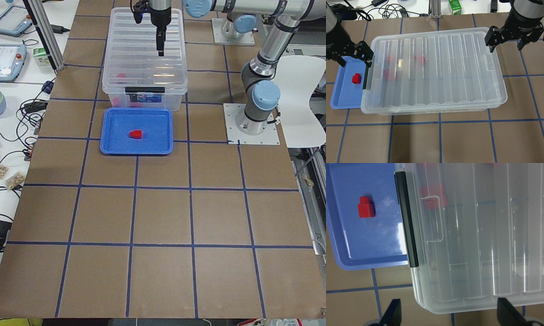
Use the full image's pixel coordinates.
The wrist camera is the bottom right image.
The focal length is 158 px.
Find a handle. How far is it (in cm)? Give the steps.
Pixel: (406, 221)
Edges: (399, 171), (413, 267)
Apparent size = sqrt((413 - 399)**2 + (267 - 171)**2) = 97 px
Physical size ~ 17.4 cm
Distance = focal length * physical size / apparent size = 158 * 17.4 / 97 = 28.3 cm
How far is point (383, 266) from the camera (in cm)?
46.1
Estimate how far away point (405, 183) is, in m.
0.276
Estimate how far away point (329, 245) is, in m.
0.473
